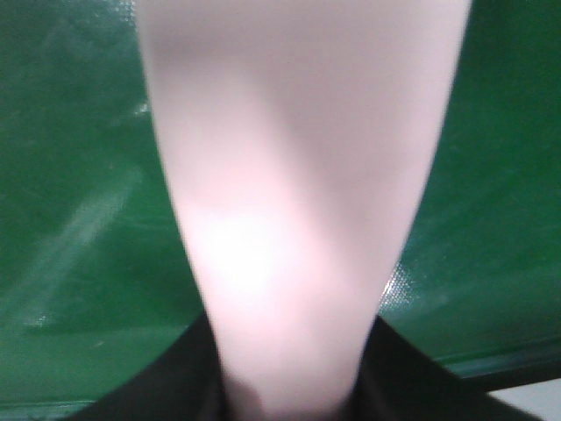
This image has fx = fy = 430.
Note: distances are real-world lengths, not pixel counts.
Question: What's the length of the vector from pixel column 86, row 230 to pixel column 358, row 131?
Answer: ~4.0 inches

Question: Report the depth value at pixel column 358, row 131.
Answer: ~2.8 inches

Question: Pick the farther one: pixel column 86, row 230 or pixel column 337, row 78.
Answer: pixel column 86, row 230

Question: Pixel column 268, row 79 or pixel column 86, row 229: which one is nearer the camera?
Answer: pixel column 268, row 79

Question: Give me the depth of pixel column 363, row 139.
Answer: ~2.8 inches

Question: 5 inches — is pixel column 300, row 216 closer than that to the camera? Reply YES or NO.
Answer: YES

